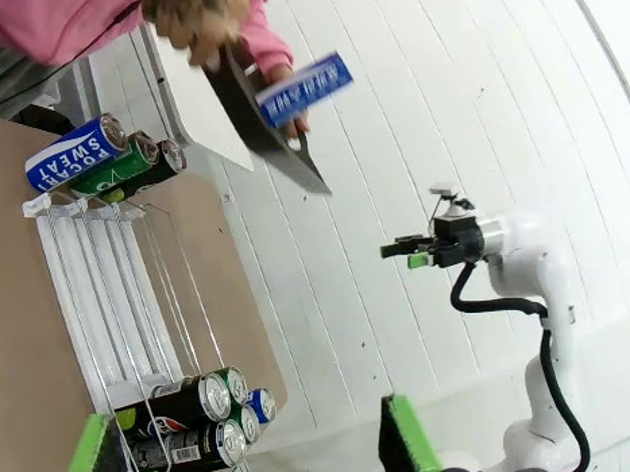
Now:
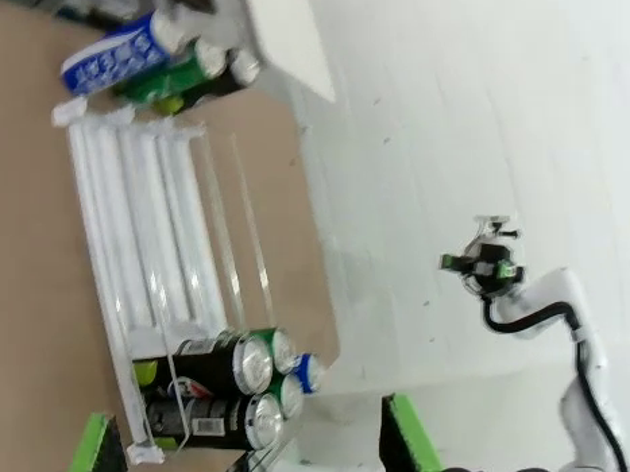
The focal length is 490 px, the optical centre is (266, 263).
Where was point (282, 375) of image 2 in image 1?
[240, 406]
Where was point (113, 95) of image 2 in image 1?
[69, 188]
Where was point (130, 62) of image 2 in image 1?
[84, 160]
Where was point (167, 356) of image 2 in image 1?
[144, 400]
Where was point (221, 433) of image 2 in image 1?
[198, 457]
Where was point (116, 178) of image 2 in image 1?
[79, 258]
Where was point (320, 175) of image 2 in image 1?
[246, 240]
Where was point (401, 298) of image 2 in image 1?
[339, 343]
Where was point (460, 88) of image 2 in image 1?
[367, 139]
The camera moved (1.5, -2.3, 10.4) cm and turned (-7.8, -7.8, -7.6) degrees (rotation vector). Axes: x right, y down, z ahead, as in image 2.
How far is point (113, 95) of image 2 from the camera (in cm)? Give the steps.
In image 1: (69, 188)
Lens distortion: too large to triangulate
Depth by eye ≈ 53.4 cm
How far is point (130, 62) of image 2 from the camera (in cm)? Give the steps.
In image 1: (84, 160)
Lens distortion: too large to triangulate
Depth by eye ≈ 44.0 cm
